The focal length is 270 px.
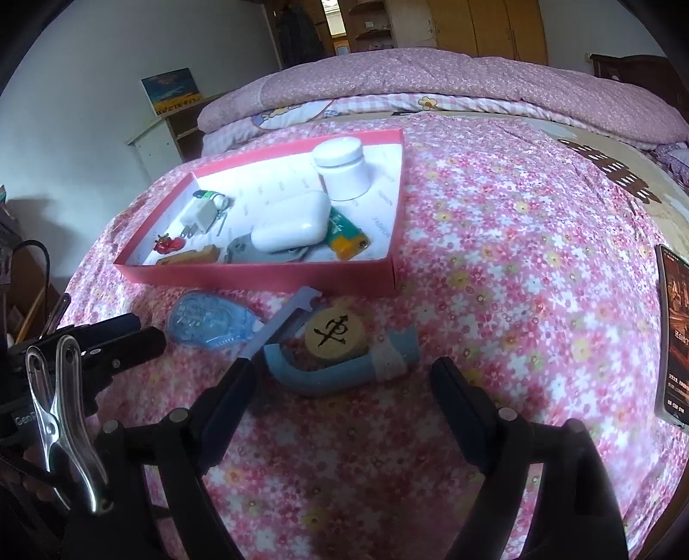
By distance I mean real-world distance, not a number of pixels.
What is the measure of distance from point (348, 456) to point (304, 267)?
9.6 cm

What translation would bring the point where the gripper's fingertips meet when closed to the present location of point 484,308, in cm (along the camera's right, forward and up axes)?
(7.5, 0.1, 2.6)

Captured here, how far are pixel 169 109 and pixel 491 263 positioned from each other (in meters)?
2.065

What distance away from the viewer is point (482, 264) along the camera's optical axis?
146mm

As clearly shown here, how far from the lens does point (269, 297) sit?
165 mm

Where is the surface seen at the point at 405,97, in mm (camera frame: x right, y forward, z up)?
(163, 565, 519)

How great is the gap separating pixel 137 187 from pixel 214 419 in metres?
1.755

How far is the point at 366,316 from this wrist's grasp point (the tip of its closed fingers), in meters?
0.029

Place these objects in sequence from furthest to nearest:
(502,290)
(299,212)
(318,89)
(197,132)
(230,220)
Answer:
(197,132)
(318,89)
(230,220)
(299,212)
(502,290)

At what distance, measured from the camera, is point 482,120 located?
389 mm

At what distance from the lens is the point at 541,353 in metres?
0.104

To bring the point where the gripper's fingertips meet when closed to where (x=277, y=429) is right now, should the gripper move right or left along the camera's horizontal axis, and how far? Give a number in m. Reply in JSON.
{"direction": "left", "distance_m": 0.035}

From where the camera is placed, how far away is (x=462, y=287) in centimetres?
14.1

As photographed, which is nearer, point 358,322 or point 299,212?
point 358,322

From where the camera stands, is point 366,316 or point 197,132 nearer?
point 366,316

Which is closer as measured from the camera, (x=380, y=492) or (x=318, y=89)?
(x=380, y=492)

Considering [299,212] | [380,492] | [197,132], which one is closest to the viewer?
[380,492]

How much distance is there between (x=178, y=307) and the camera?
0.537 ft

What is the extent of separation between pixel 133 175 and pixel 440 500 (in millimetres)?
1832

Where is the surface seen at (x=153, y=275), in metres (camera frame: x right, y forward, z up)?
(-0.168, 0.189, 0.013)

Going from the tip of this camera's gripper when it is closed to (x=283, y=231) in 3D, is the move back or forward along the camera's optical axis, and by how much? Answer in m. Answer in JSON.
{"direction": "forward", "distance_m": 0.031}

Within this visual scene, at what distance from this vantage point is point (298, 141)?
0.825 feet

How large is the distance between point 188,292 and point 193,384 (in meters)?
0.083

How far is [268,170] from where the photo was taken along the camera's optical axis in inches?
10.93

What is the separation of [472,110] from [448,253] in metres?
0.663

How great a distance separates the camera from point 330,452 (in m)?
0.105

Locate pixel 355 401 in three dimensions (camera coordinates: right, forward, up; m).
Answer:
(0.005, 0.118, -0.053)
